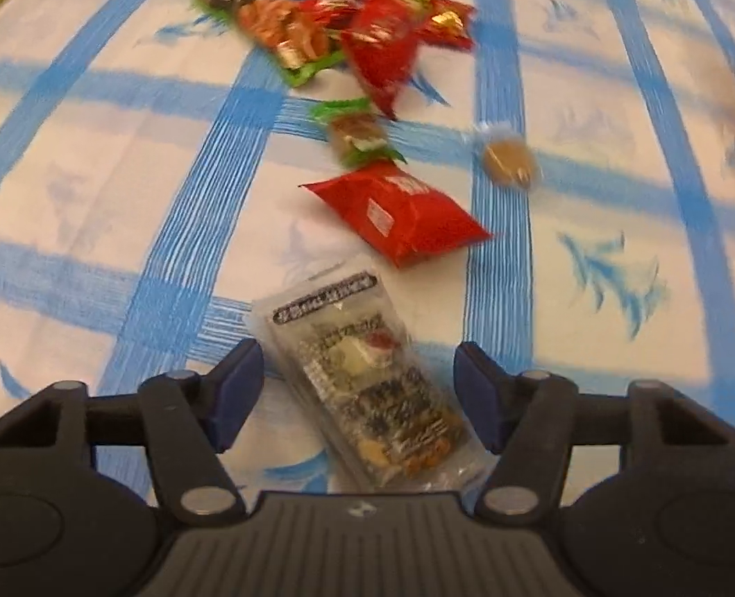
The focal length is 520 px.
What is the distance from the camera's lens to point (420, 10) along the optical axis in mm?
273

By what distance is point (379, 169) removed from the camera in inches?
8.11

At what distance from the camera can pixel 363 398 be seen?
15.2cm

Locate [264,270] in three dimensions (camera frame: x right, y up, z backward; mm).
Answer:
(-39, 10, -192)

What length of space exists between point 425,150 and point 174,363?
14.5 cm

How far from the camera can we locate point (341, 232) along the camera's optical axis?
8.03 inches

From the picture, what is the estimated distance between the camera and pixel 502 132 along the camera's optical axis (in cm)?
24.4

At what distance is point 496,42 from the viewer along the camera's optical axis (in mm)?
285

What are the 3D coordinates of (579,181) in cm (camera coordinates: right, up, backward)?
(10.5, 5.5, -23.6)

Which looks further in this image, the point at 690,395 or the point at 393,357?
the point at 690,395

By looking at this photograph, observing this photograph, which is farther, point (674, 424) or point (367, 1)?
point (367, 1)

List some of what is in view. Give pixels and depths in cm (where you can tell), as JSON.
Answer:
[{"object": "red packet", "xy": [399, 215], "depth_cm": 17.8}, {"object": "round brown cookie", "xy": [508, 163], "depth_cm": 22.1}, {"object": "clear snack packet", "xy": [368, 378]}, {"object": "small green-wrapped snack", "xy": [355, 132], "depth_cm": 21.4}]

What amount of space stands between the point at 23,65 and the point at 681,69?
0.448 m

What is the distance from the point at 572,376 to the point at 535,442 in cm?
11.8

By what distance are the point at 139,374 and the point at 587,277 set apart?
181mm

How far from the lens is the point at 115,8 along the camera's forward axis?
10.34 inches

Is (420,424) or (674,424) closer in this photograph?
(674,424)

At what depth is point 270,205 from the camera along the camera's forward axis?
0.206 metres
